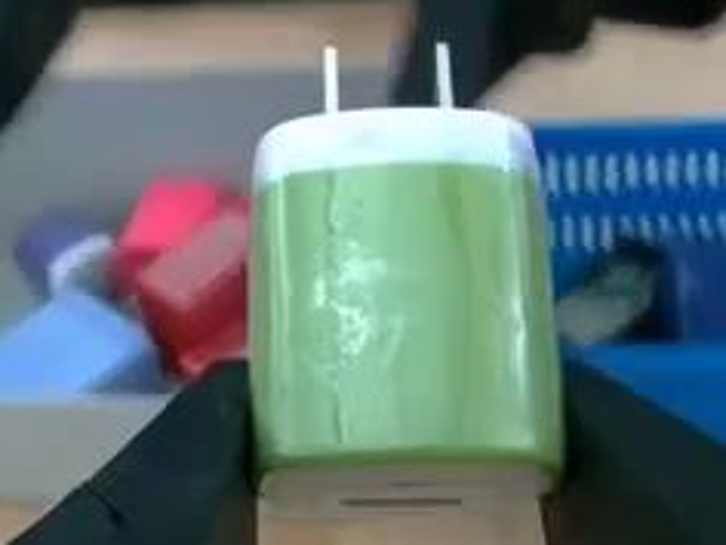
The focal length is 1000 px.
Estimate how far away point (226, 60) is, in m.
0.522
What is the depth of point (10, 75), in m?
0.144
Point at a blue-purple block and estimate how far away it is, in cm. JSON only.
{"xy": [75, 349], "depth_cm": 32.9}
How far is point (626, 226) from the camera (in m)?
0.370
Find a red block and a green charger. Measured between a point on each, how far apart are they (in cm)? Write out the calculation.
Red block: at (176, 207), depth: about 36.9 cm
Green charger: at (401, 306), depth: about 9.0 cm
Offset across the image: about 5.5 cm
Depth offset = 36.9 - 9.0 = 27.9 cm
Total distance = sqrt(offset across the image^2 + depth offset^2) = sqrt(5.5^2 + 27.9^2) = 28.4 cm
